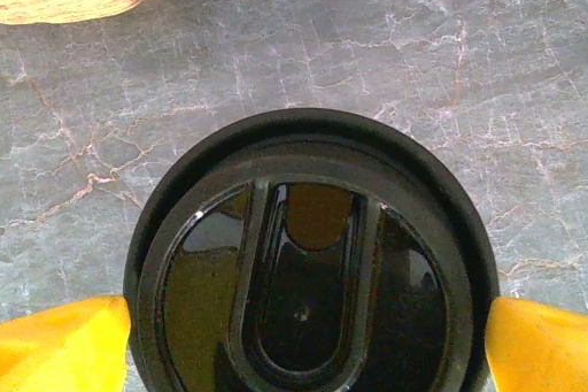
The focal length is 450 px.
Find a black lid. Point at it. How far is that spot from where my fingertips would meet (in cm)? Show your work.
Where the fingertips would meet: pixel (309, 319), depth ≈ 9.3 cm
Black lid: pixel (311, 274), depth ≈ 9.5 cm
Ahead = object depth - fingertip depth = 9.5 - 9.3 = 0.2 cm
Right of the fingertips ≈ 0.0 cm
Down from the fingertips ≈ -0.9 cm
Distance = √(ahead² + right² + down²) = √(0.2² + 0.0² + (-0.9)²) = 0.9 cm
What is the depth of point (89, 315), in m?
0.08
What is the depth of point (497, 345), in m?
0.09
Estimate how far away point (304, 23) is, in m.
0.22
